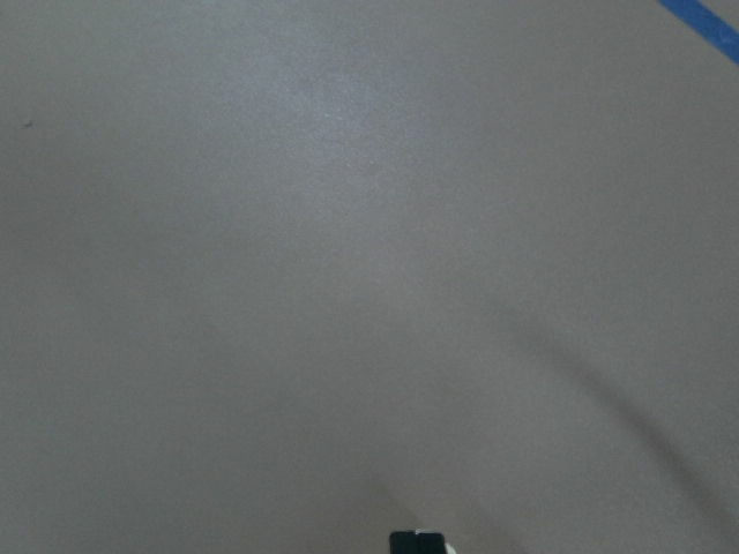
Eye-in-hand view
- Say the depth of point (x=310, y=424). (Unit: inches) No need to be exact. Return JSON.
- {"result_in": 7}
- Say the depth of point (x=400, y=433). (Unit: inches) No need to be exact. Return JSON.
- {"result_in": 7}
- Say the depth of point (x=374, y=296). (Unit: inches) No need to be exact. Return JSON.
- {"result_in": 8}
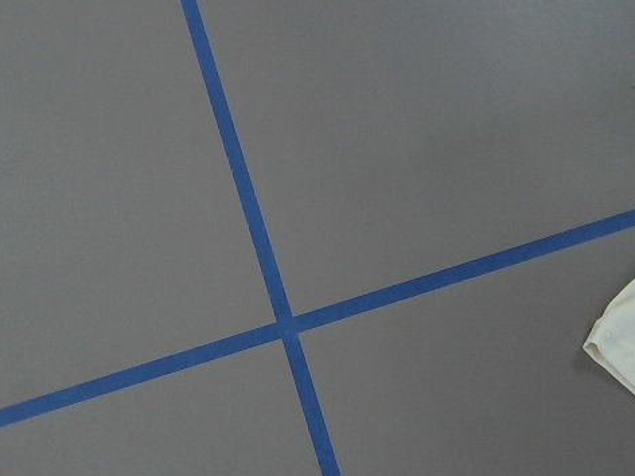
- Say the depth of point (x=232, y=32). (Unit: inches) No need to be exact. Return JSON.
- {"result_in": 16}
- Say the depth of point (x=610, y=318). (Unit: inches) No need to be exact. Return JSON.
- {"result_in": 14}
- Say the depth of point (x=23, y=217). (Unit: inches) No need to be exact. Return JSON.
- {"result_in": 15}
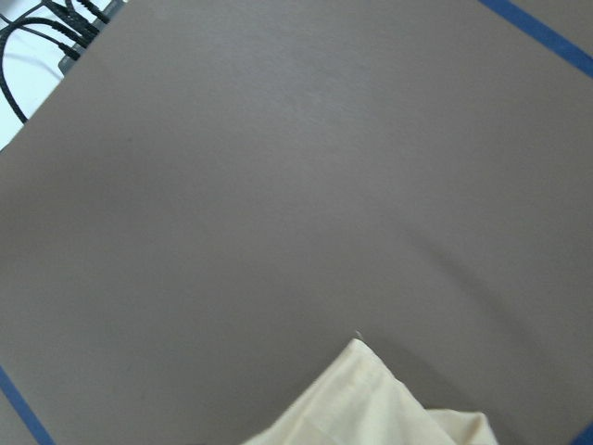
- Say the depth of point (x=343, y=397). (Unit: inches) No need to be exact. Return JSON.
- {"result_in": 9}
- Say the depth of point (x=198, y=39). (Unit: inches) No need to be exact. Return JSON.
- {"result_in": 12}
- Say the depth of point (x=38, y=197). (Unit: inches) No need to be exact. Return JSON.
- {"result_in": 13}
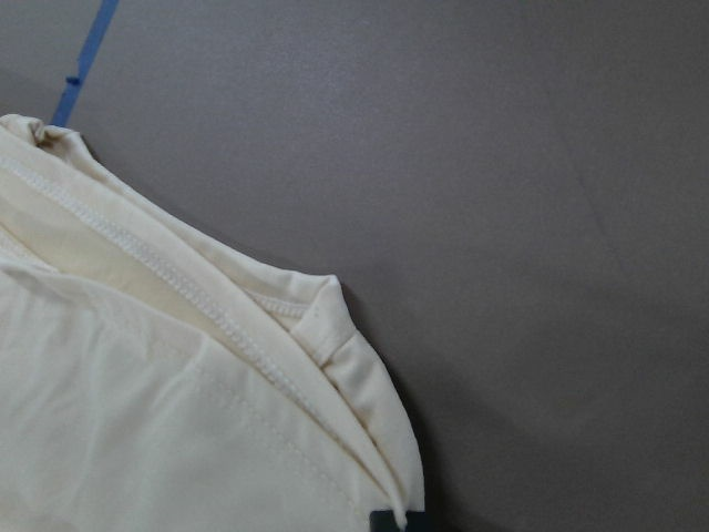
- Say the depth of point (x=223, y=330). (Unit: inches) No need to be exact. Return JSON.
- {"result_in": 8}
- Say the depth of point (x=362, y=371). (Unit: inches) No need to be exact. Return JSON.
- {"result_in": 7}
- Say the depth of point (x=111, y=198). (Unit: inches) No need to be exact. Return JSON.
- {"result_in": 9}
